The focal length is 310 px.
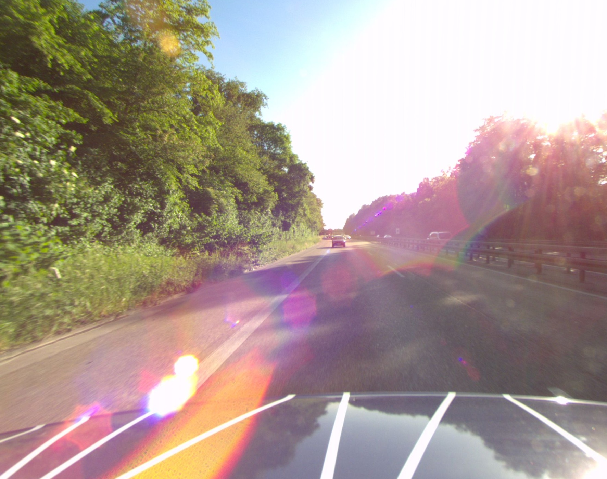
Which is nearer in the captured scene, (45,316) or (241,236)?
(45,316)

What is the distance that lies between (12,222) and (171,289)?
12.1 feet

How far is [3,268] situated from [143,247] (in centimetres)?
810

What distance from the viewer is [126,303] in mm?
7533

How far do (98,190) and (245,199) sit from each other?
51.6 ft

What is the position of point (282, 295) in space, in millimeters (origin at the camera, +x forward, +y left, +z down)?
(9073, 621, 1599)

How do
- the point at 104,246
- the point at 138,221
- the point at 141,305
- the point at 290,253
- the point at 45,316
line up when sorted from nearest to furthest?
the point at 45,316, the point at 141,305, the point at 104,246, the point at 138,221, the point at 290,253

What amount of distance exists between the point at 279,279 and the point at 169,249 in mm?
5815

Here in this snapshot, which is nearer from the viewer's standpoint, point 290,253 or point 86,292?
point 86,292

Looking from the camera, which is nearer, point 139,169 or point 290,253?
point 139,169

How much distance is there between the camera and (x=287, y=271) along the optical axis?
49.7ft

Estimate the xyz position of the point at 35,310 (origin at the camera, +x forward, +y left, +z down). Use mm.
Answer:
(5929, 4496, 1194)

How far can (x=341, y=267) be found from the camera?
50.8 ft

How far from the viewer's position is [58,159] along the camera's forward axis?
360 inches

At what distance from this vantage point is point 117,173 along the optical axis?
12.2 metres

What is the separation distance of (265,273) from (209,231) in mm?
4365

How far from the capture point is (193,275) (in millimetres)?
10363

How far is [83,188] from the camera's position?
10672 mm

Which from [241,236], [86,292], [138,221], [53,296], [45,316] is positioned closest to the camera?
[45,316]

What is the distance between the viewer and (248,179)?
82.7 ft

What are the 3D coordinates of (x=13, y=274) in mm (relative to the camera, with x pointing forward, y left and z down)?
(5419, 4403, 540)

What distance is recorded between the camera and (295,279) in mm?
12266

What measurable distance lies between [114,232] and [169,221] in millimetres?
2685
